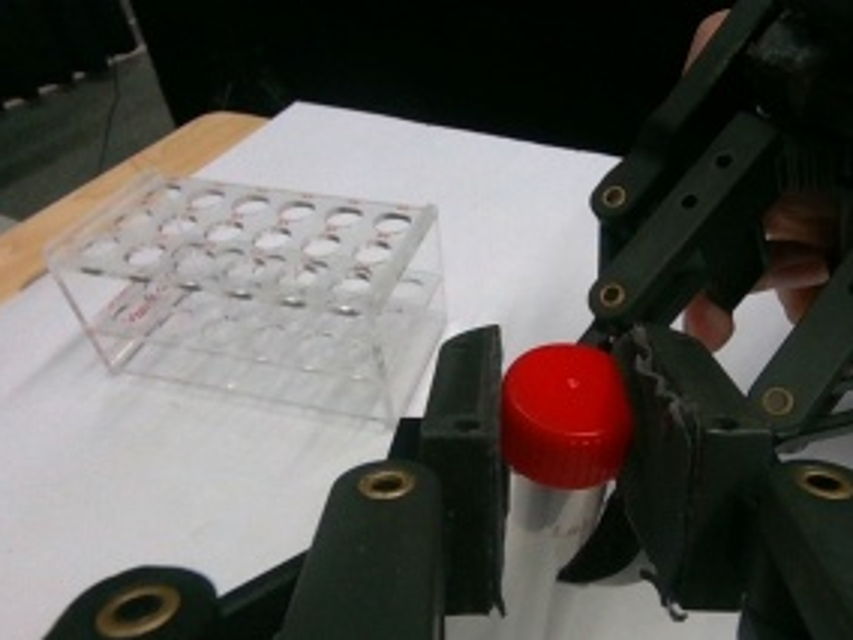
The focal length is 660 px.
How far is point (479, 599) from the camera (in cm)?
7.9
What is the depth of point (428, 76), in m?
1.11
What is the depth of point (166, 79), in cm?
130.8
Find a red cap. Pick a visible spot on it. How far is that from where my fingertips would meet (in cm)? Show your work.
Where the fingertips would meet: pixel (560, 404), depth ≈ 11.4 cm
Red cap: pixel (569, 419), depth ≈ 9.3 cm
Forward = object depth - fingertip depth = 9.3 - 11.4 = -2.1 cm
Right of the fingertips ≈ 0.0 cm
Down from the fingertips ≈ 0.1 cm
Distance = √(forward² + right² + down²) = √((-2.1)² + 0.0² + 0.1²) = 2.1 cm
